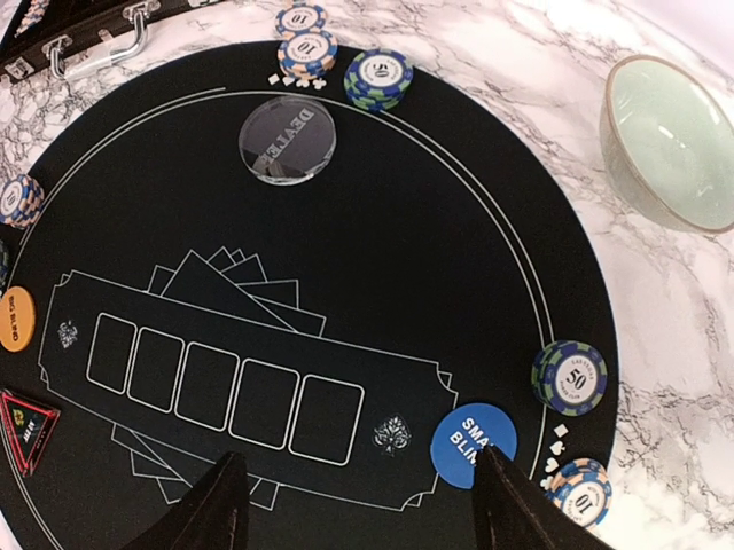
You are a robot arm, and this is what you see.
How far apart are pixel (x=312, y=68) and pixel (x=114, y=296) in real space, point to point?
19.6 centimeters
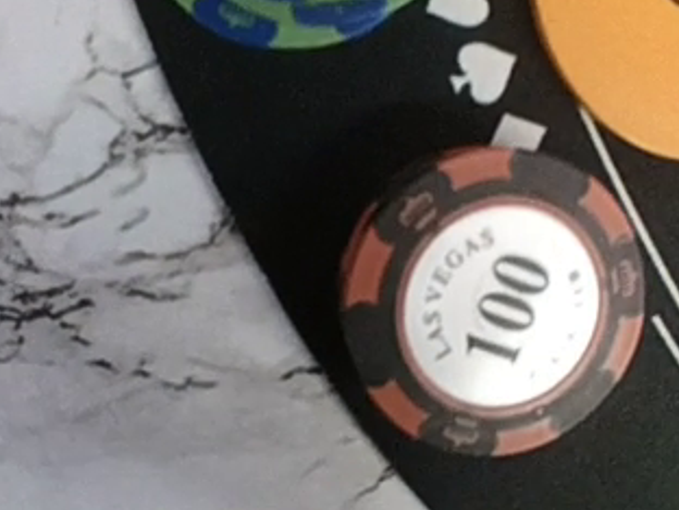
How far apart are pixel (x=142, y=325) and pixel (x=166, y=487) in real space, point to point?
2.6 centimeters
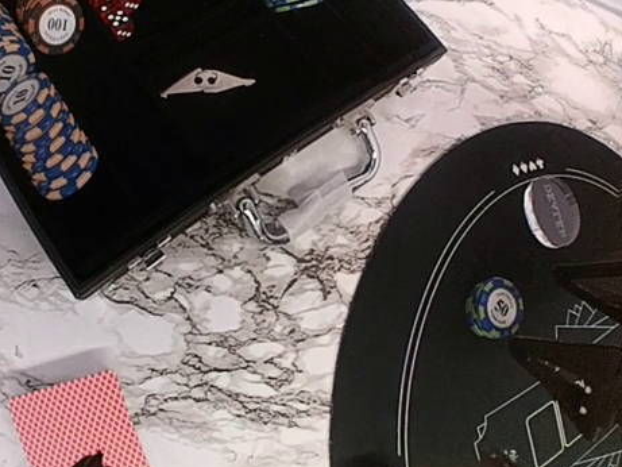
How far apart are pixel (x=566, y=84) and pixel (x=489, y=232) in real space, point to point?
21.8 centimeters
